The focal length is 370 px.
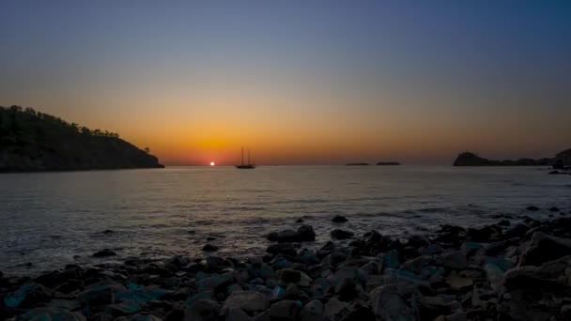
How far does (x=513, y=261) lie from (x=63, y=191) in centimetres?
5112

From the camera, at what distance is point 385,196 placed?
1544 inches

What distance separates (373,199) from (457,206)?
847 centimetres

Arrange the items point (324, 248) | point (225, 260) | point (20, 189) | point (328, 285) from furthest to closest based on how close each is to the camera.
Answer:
point (20, 189)
point (324, 248)
point (225, 260)
point (328, 285)

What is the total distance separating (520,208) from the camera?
28.5m

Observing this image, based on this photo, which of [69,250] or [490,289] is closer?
[490,289]

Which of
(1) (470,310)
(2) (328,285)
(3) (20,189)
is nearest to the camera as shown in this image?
(1) (470,310)

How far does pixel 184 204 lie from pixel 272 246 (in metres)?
21.5

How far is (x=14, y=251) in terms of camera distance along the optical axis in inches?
558

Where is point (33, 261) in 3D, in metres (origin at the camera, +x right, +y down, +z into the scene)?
(-8.49, 3.40, 12.55)

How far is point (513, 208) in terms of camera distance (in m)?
28.5

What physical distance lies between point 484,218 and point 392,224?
7.22 metres

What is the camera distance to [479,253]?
34.9 feet

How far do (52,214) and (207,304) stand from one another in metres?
24.5

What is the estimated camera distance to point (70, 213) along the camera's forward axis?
85.1ft

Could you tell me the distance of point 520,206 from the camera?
97.6 feet

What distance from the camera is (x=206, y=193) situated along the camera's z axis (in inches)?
1845

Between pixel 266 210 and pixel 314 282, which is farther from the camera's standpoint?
pixel 266 210

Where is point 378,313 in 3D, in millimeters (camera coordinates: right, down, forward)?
(1248, 2058, 5031)

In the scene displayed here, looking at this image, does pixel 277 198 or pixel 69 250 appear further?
pixel 277 198

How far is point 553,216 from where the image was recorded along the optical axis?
23891 mm

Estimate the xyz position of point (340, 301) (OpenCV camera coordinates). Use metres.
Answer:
(0.95, 2.45, 6.47)

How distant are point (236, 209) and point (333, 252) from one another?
17.6 m
